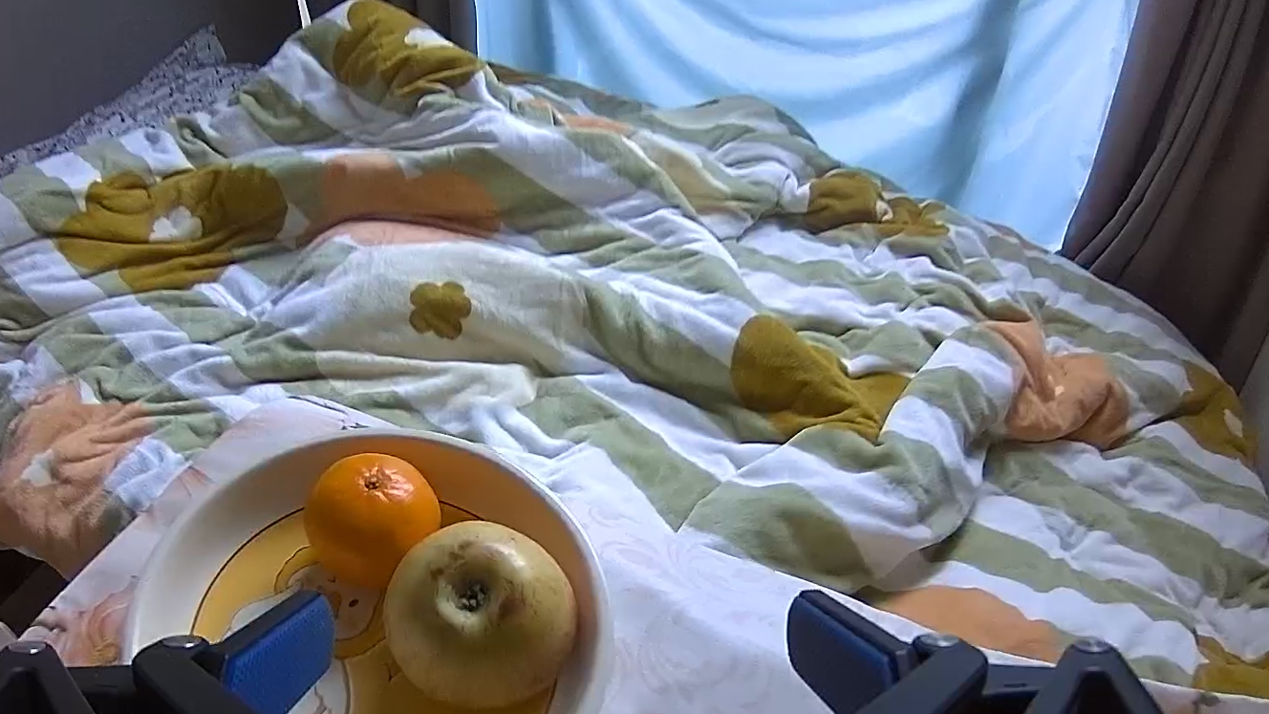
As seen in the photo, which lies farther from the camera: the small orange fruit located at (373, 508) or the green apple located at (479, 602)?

The small orange fruit is deeper.

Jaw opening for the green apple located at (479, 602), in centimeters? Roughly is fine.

The green apple located at (479, 602): about 7 cm.

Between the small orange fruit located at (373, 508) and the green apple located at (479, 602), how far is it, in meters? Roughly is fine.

Estimated: 0.06 m.

